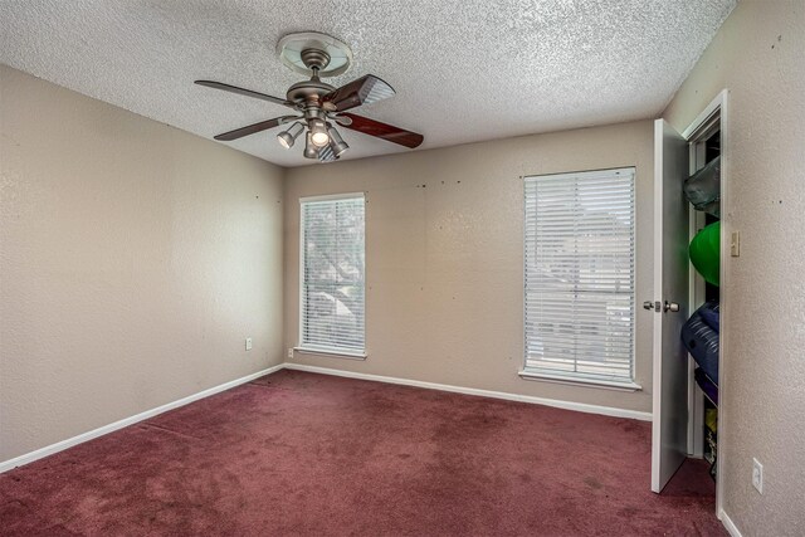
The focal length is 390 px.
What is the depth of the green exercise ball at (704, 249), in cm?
206.6
